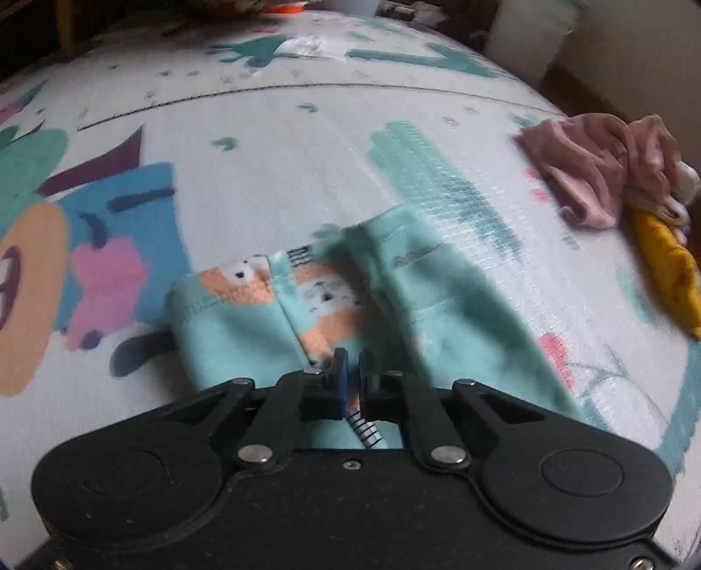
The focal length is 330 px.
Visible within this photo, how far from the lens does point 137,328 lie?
6.36 inches

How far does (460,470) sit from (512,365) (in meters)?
0.149

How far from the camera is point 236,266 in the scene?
17.6cm

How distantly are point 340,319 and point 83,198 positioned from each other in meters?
0.244

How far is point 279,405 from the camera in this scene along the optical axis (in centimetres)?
8.4

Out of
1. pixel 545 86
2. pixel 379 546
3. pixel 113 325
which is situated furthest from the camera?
pixel 545 86

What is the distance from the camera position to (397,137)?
0.348m

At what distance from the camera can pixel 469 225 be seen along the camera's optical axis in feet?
0.931

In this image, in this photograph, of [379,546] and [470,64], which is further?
[470,64]

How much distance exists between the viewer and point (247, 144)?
0.281 meters

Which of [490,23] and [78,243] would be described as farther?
[490,23]

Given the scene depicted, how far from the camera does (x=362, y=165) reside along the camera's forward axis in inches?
11.67

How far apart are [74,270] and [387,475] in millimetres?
236

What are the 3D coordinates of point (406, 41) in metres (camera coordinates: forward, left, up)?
(0.748, -0.158, 0.703)

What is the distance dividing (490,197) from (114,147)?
0.401m

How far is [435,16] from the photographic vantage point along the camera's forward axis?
38.13 inches

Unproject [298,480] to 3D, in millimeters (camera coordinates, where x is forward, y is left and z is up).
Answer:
(53, 10, -37)

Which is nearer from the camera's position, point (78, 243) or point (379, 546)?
point (379, 546)

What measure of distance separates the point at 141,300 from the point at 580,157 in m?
0.531

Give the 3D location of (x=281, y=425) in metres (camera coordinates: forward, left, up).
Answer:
(0.072, 0.017, -0.034)

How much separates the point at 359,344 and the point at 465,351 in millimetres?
62

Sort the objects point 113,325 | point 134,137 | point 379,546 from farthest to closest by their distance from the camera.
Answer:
point 134,137, point 113,325, point 379,546

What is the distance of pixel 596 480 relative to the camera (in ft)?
0.133
